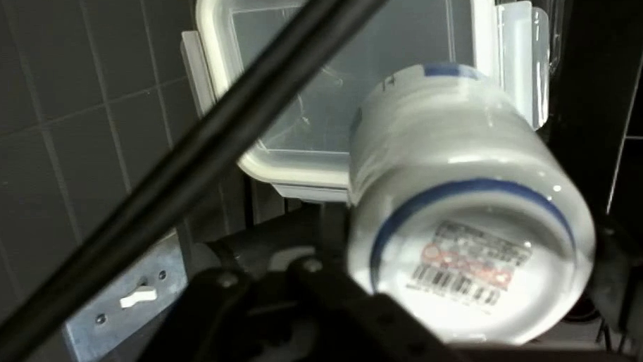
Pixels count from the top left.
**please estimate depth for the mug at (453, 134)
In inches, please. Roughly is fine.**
roughly 6 in

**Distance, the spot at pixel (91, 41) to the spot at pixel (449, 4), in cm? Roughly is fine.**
roughly 25 cm

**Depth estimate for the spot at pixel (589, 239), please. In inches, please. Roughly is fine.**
roughly 5 in

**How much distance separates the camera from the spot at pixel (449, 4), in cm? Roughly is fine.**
roughly 25 cm

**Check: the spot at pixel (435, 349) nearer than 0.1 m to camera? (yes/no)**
yes

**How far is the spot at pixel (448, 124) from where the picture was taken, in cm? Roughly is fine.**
roughly 15 cm

